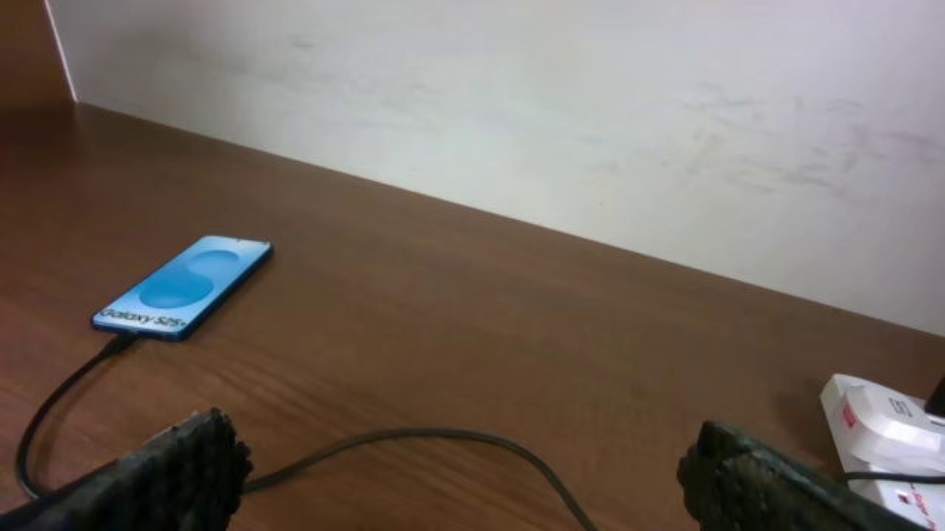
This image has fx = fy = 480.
Input: sideways move needed to align with the phone? Tell me briefly.
Output: Laterally, the phone lies away from the gripper tips by 24.7 centimetres left.
